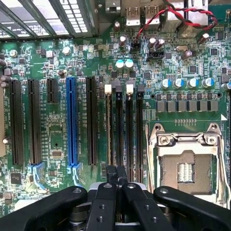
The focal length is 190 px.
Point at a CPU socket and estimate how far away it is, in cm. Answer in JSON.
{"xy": [186, 168], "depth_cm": 19.2}
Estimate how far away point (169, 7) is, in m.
0.16
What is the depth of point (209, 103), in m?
0.18
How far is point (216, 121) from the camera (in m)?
0.19
